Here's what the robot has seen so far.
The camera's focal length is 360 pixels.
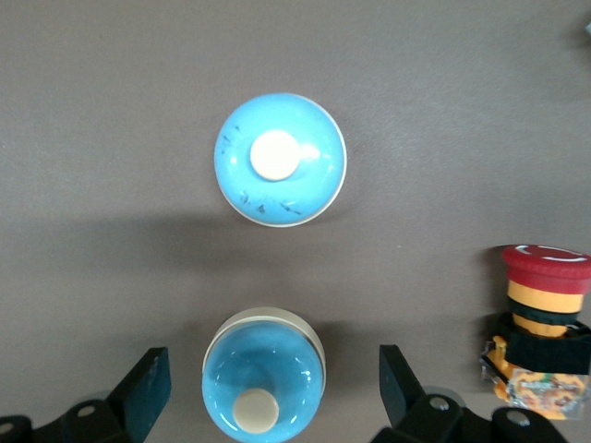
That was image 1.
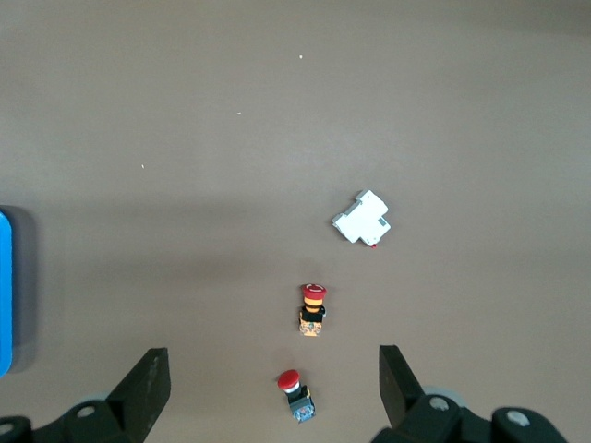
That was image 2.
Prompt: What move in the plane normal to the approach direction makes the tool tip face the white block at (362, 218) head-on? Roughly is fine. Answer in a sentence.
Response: Translate 11 centimeters right and 2 centimeters up.

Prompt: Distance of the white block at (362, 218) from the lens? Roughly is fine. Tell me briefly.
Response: 55 centimeters.

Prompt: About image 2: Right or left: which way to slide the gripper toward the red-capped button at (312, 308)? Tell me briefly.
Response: Right, no doubt.

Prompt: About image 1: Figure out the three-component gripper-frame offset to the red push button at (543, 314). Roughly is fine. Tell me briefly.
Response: Should be 12 centimeters right, 2 centimeters up and 0 centimeters back.

